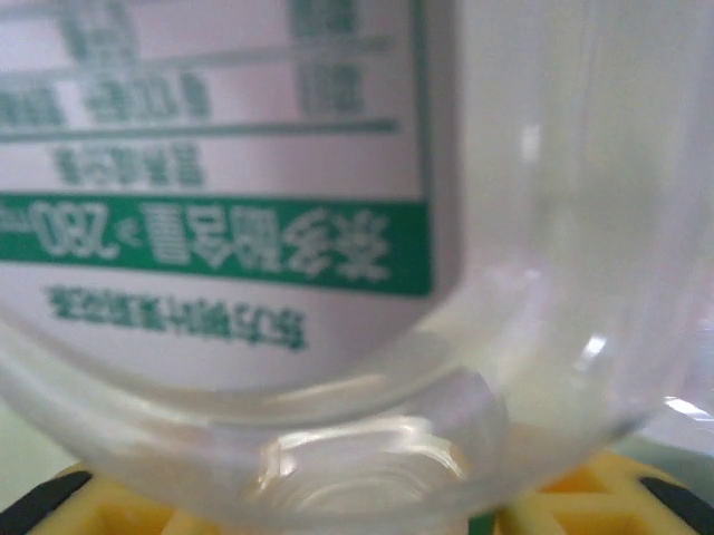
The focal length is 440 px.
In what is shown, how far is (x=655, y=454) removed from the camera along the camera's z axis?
0.18 meters

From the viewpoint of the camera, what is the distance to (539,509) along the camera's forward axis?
55mm

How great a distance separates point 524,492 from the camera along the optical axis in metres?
0.06

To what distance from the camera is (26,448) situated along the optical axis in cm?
17.2

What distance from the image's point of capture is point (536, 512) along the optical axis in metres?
0.05
